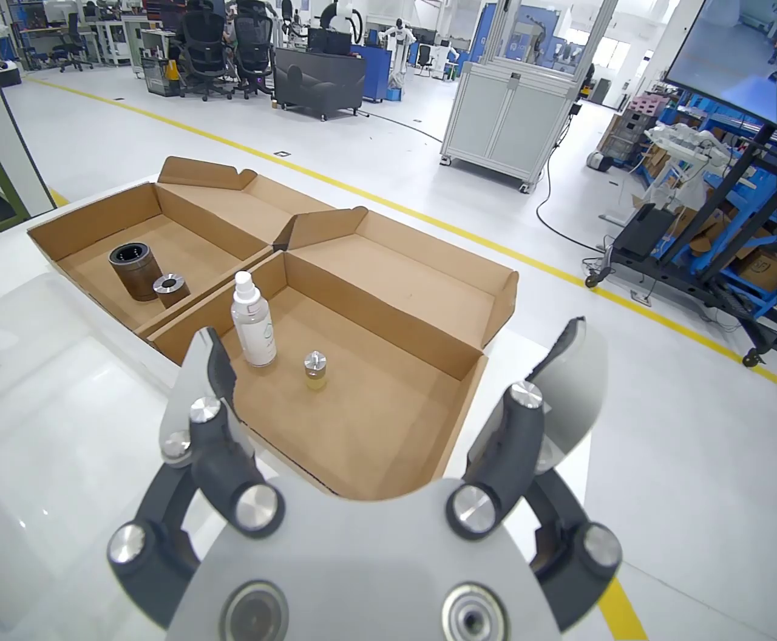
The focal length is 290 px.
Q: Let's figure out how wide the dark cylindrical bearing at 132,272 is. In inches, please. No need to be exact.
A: 2in.
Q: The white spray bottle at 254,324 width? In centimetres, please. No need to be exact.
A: 4cm.
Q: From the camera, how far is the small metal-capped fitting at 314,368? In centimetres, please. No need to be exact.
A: 34cm.
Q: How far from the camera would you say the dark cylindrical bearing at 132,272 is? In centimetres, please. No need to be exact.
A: 38cm.
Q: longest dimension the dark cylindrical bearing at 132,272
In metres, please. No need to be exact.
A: 0.09m.
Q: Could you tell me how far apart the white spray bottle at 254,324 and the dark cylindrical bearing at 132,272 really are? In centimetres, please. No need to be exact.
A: 22cm.
